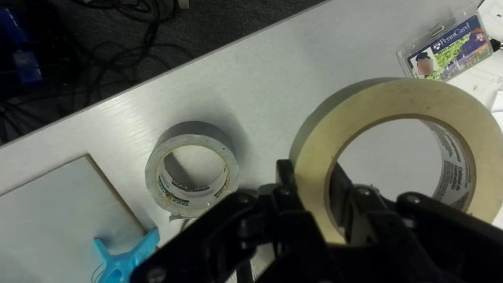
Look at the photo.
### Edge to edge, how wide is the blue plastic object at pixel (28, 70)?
2.5 inches

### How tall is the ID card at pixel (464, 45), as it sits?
0.8 inches

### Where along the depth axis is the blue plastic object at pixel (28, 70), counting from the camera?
32.2 inches

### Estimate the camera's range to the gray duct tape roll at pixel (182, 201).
13.6 inches

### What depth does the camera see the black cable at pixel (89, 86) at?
40.8 inches

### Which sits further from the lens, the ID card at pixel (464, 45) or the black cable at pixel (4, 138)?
the black cable

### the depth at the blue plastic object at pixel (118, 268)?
12.9 inches

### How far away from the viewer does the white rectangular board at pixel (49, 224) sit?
14.4 inches

